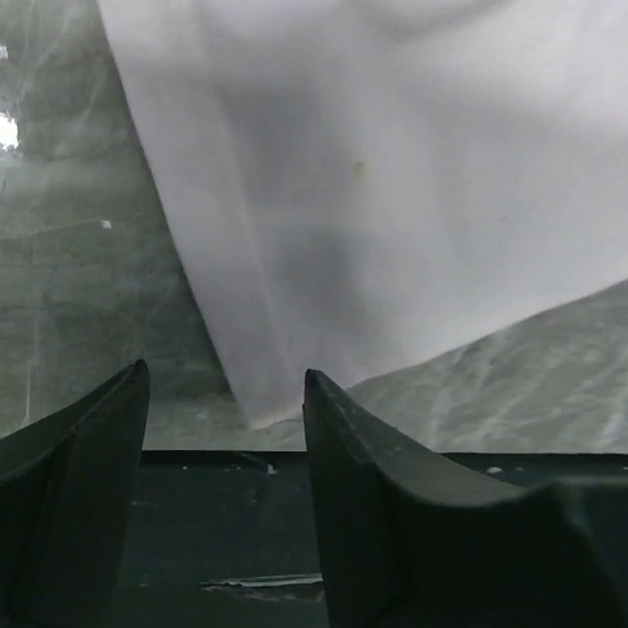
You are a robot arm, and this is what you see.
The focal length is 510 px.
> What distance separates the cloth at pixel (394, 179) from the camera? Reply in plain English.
The picture puts the cloth at pixel (394, 179) at a depth of 14.4 centimeters.
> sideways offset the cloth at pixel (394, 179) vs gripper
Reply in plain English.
The side-to-side move that centers the gripper on the cloth at pixel (394, 179) is 4.7 centimeters right.
